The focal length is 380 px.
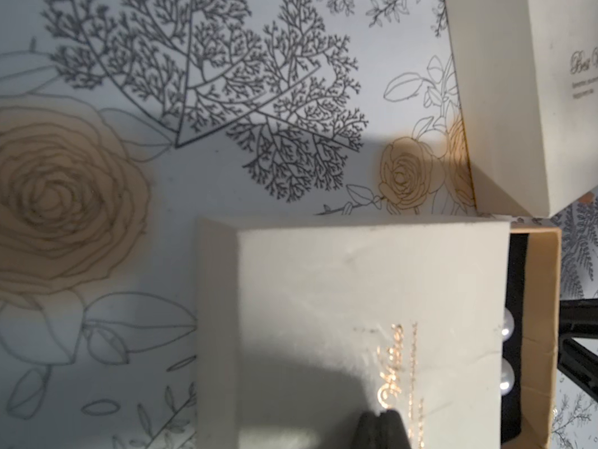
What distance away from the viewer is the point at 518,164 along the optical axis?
132 mm

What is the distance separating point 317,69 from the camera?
0.122 metres

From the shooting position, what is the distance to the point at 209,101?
0.109 metres

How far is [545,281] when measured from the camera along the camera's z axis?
13.6cm

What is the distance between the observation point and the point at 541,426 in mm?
146

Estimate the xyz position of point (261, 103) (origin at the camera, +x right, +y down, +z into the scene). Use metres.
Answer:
(-0.010, -0.033, 0.115)

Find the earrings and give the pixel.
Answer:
(507, 380)

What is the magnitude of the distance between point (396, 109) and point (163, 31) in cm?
7.8

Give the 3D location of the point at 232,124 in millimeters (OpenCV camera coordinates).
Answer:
(-18, -27, 112)

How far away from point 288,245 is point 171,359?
0.167 ft

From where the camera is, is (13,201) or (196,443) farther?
(196,443)

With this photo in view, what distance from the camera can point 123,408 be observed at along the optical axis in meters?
0.107

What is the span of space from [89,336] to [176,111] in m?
0.055

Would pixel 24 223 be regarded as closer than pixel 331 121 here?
Yes

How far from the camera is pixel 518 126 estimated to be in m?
0.128

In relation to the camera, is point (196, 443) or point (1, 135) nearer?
point (1, 135)

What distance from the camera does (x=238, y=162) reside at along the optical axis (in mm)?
114

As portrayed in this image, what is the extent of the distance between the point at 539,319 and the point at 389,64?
0.113 m
